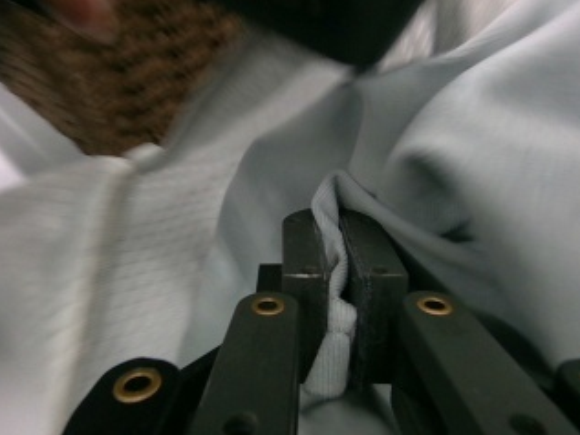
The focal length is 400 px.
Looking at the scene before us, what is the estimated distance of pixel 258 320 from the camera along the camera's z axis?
66mm

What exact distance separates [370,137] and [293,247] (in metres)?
0.034

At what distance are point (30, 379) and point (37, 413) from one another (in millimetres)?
15

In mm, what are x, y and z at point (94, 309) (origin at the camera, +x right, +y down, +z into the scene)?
(-65, 31, 131)

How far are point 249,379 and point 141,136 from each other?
6.95 inches

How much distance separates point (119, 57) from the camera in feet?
0.576

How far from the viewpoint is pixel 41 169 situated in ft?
0.691

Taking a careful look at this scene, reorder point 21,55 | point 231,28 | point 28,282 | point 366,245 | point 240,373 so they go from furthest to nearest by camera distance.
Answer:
point 231,28, point 21,55, point 28,282, point 366,245, point 240,373

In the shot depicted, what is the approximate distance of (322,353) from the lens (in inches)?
3.01

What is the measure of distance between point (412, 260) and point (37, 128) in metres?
0.235

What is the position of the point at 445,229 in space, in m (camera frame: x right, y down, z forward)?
(0.034, 0.003, 0.088)

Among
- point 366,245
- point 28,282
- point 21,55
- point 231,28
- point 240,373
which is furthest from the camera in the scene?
point 231,28

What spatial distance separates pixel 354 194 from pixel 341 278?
0.025 m

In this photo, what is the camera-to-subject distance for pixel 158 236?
0.521ft

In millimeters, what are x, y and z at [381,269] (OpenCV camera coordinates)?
(18, 10, 76)

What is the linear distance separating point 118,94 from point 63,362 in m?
0.121

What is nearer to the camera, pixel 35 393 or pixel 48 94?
pixel 35 393

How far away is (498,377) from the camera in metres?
0.053

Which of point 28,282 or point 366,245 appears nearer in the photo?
point 366,245

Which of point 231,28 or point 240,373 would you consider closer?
point 240,373

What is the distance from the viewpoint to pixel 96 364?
0.122 meters

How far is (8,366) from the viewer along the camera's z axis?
0.148m

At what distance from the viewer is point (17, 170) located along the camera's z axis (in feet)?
0.695
